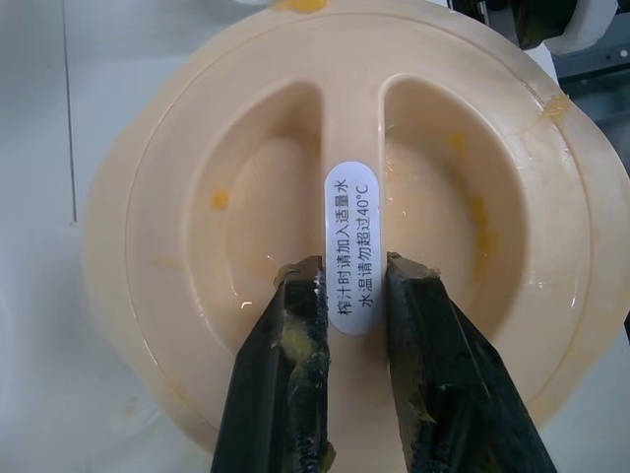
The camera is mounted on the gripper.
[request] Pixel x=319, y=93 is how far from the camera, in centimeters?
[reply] Estimated at 11.0 cm.
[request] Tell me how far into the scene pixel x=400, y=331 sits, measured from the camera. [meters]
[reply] That's 0.080 m.
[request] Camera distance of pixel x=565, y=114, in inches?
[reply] About 4.1 in.
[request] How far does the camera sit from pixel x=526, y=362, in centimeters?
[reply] It's about 9.8 cm away.
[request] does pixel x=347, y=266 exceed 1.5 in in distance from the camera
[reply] Yes.
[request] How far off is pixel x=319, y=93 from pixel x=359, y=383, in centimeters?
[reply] Estimated: 7.8 cm.
